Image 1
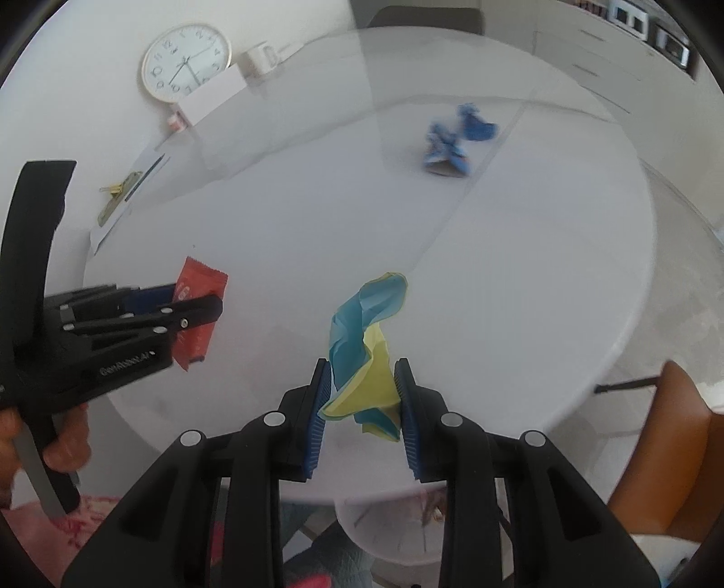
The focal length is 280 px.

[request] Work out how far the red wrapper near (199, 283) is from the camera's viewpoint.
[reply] 184 mm
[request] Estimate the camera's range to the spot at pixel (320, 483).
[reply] 190 mm
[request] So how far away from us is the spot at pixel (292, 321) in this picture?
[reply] 249 mm
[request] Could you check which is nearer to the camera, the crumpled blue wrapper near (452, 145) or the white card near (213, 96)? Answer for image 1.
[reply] The crumpled blue wrapper
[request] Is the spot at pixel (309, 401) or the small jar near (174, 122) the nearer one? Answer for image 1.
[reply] The spot at pixel (309, 401)
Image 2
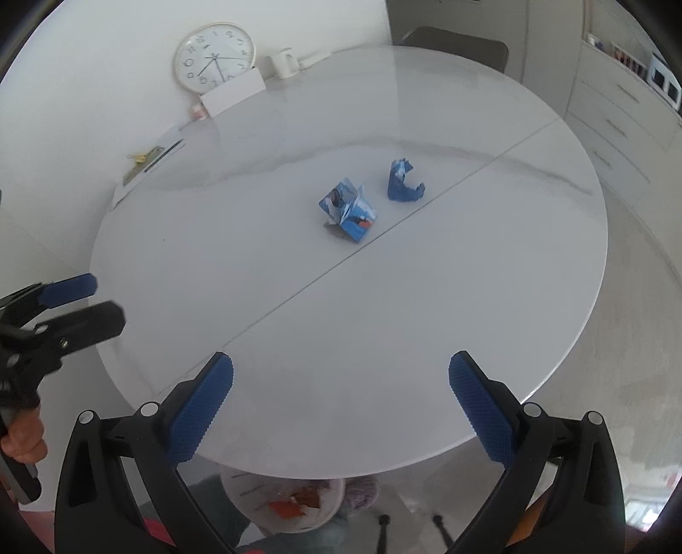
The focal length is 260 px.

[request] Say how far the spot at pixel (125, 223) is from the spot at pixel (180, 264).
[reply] 316 mm
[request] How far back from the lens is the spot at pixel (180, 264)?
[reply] 353 mm
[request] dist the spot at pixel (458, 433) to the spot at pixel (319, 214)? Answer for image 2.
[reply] 300 mm
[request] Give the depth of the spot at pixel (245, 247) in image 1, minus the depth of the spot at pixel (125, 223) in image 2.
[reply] -169 mm
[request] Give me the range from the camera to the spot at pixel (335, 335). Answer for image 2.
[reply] 262 mm
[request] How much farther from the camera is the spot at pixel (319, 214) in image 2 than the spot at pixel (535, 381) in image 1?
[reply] 148 mm
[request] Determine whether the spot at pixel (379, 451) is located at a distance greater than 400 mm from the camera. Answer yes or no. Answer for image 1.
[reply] No
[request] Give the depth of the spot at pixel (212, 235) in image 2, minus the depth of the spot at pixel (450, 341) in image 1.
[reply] 148 mm
